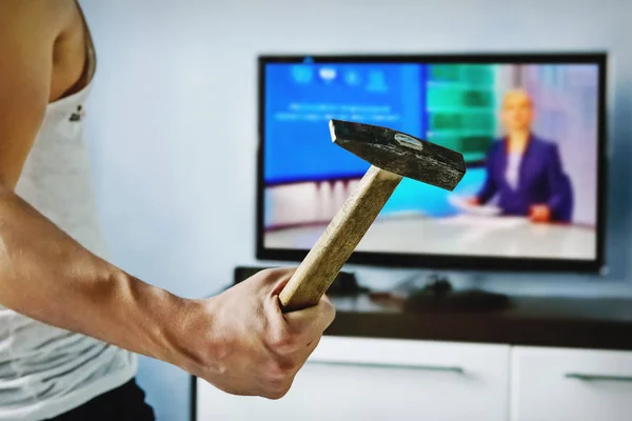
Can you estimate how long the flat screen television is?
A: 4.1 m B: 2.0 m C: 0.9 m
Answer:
C
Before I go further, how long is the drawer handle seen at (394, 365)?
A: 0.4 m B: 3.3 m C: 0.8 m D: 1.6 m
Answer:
A
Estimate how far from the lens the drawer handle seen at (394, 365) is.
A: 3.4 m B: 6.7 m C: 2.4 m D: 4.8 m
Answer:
C
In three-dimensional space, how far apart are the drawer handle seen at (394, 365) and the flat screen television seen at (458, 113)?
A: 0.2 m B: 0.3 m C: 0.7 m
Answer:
C
